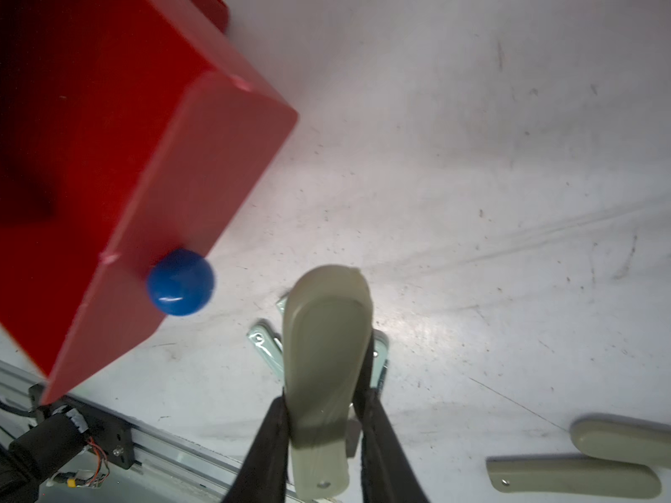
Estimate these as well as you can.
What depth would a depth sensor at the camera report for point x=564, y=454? Roughly 21.0 cm
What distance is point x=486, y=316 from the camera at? Roughly 20.4 cm
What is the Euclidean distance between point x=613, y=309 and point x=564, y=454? Roughly 10.8 cm
